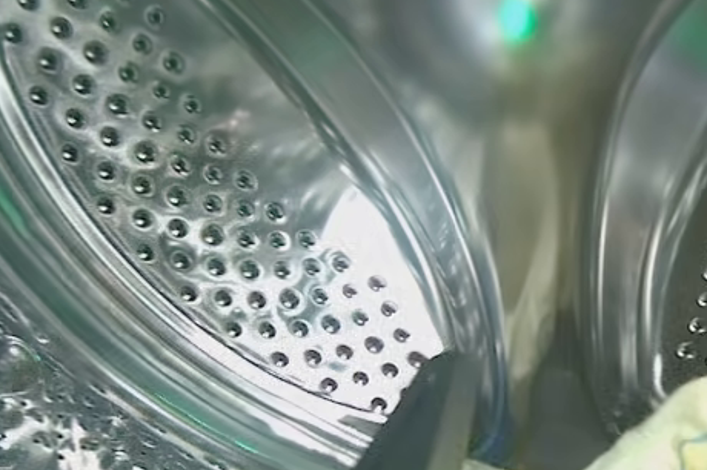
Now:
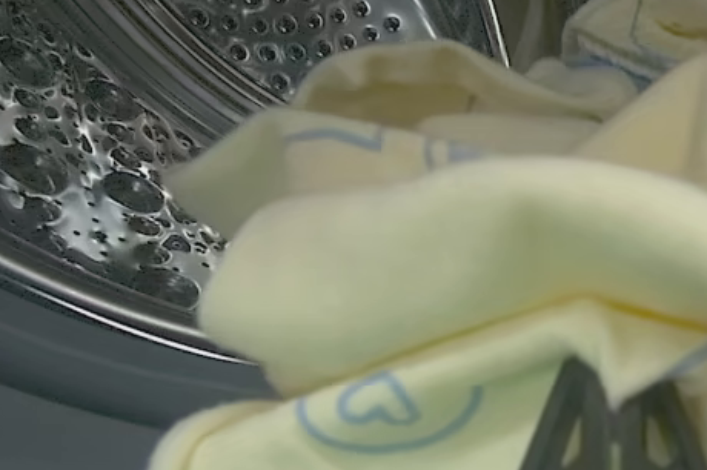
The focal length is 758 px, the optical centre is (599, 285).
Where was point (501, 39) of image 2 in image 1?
[502, 324]
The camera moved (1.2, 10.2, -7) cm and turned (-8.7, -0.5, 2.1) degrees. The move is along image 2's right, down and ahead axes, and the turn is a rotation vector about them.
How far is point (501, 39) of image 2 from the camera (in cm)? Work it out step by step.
In image 1: (502, 324)
Lens distortion: small
With the camera's turn undone = (502, 324) rotated by (8.7, 0.5, -2.1) degrees = (508, 212)
Parallax in y = 212 - 39 = 173 px
Pixels from centre = 212 - 285 = -73 px
Depth = (focal length * move down - pixels from centre * move ahead) / parallax = (758 * 10.2 - (-73) * (-7)) / 173 = (7731.6 - 511) / 173 = 7220.6 / 173 = 41.7 cm
